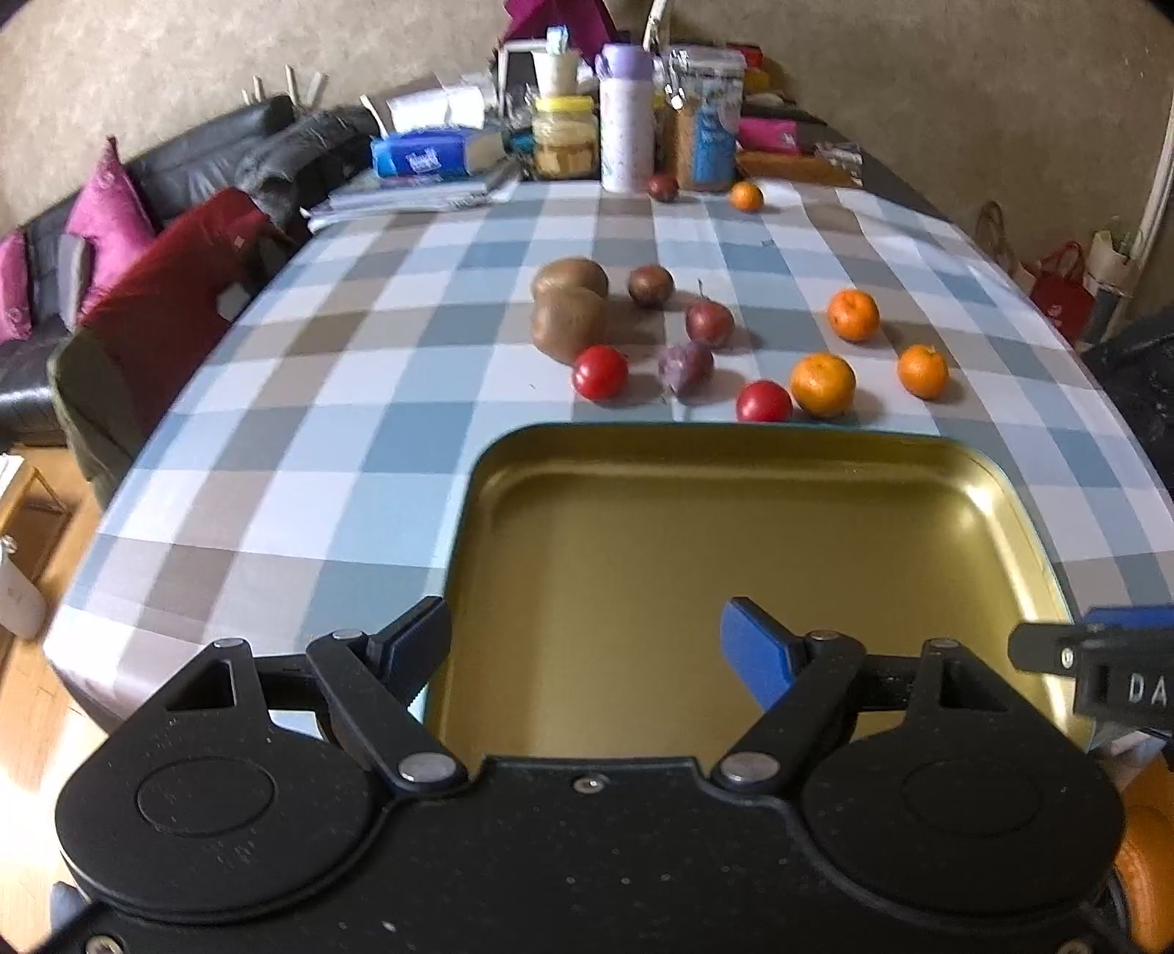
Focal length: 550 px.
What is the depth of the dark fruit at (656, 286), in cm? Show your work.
Actual size ≈ 3.7 cm
Opposite edges: (628, 286), (674, 286)
Apparent size = 674 - 628 = 46 px
Depth = focal length × actual size / apparent size = 550 × 3.7 / 46 = 44.2 cm
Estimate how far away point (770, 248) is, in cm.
51.0
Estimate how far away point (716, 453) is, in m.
0.296
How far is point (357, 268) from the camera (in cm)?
51.1
